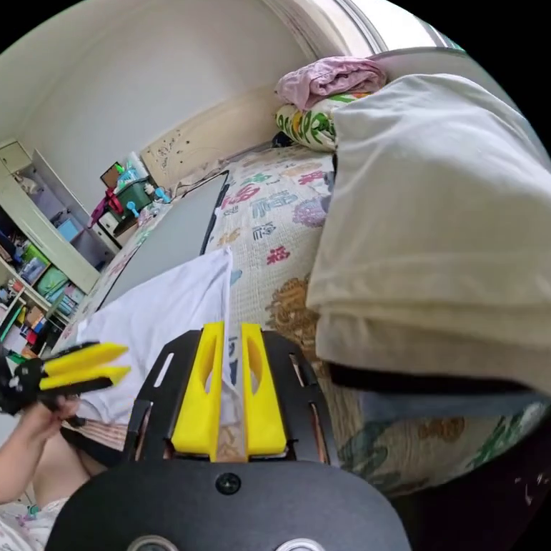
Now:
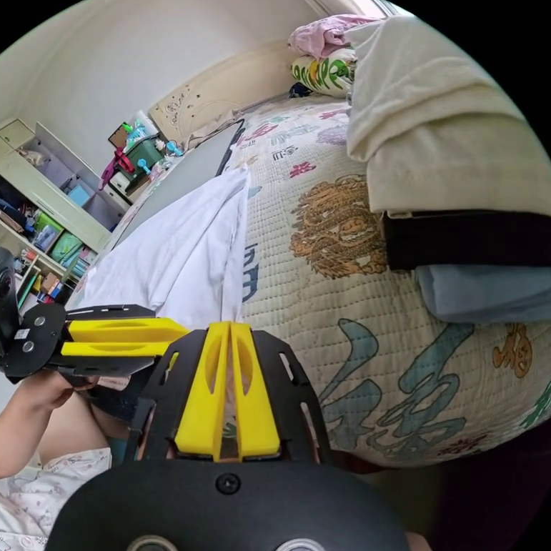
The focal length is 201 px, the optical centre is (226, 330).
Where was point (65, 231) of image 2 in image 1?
[52, 266]
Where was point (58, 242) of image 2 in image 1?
[44, 276]
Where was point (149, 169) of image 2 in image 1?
[138, 213]
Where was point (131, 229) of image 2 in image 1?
[121, 289]
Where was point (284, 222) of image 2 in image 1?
[259, 319]
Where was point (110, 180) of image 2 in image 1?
[99, 219]
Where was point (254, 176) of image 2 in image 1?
[236, 256]
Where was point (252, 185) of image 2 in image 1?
[234, 267]
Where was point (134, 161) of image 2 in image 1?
[124, 202]
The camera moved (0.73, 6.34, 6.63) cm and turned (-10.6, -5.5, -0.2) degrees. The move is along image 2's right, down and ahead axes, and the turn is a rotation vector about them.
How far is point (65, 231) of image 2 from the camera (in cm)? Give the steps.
Match in image 1: (52, 266)
Lens distortion: too large to triangulate
Estimated depth: about 193.6 cm
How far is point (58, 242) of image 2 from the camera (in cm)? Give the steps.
Match in image 1: (44, 276)
Lens distortion: too large to triangulate
Estimated depth: about 189.3 cm
